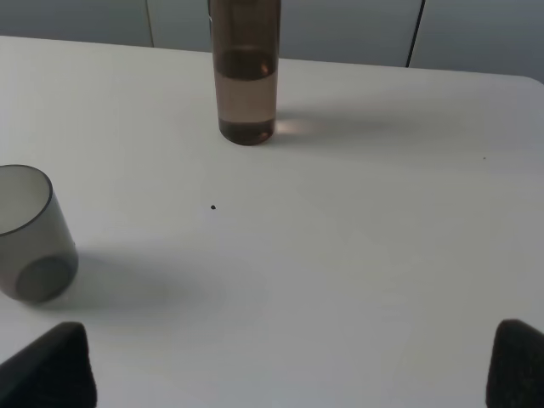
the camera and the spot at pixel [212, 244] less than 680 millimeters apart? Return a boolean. true
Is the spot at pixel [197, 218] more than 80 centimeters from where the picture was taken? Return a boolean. false
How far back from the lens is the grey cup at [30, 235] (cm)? It's roughly 33.1 centimeters from the lens.
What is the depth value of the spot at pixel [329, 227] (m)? The camera is 0.465 meters from the spot at pixel [329, 227].
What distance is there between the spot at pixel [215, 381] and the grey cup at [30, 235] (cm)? That's roughly 15.6 centimeters.
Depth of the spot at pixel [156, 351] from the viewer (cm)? It's roughly 36.9 centimeters from the lens.
